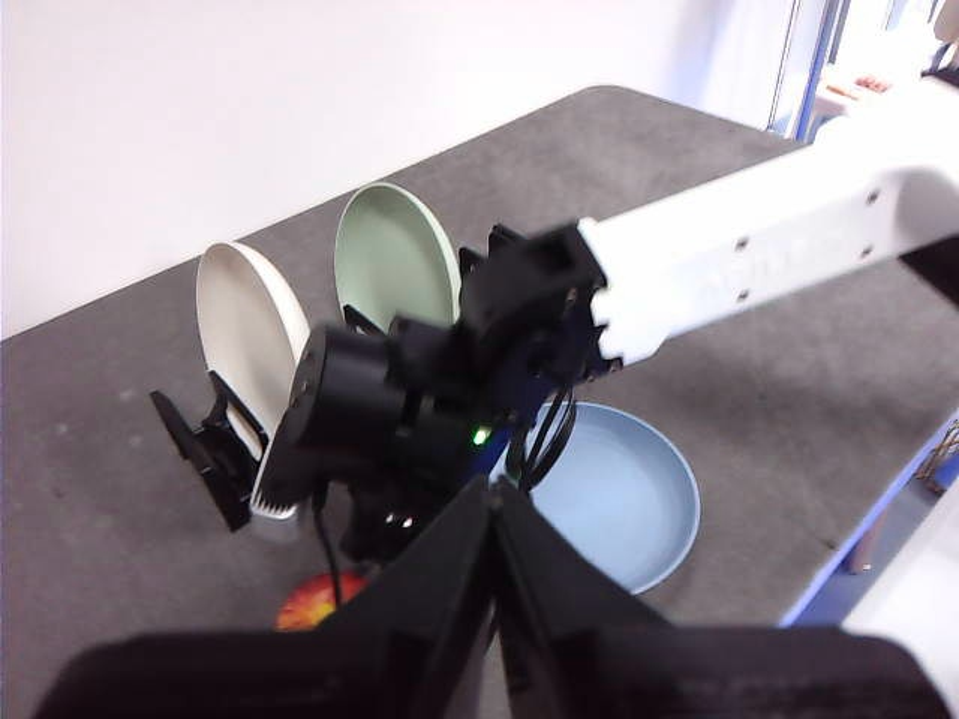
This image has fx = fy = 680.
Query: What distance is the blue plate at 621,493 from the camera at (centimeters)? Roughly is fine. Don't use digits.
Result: fifty-seven centimetres
